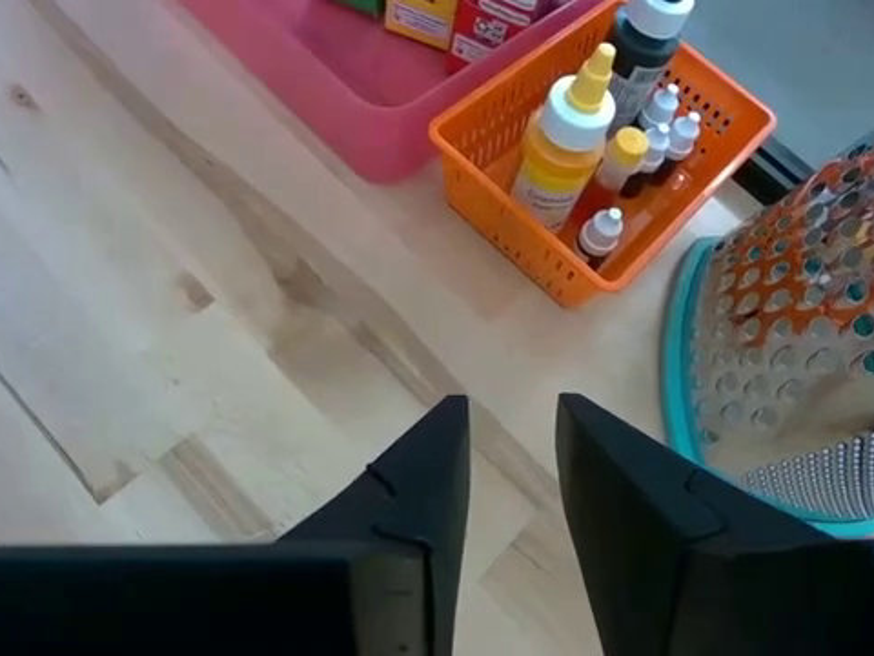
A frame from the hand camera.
how far to strafe and how far to raise or lower to aim at the orange basket at pixel (477,130)
Measure in mm.
left by 7 mm / up by 44 mm
Along the tool's pointing axis, how far past the tip is the orange basket at pixel (477,130)? Measure in mm.
approx. 213 mm
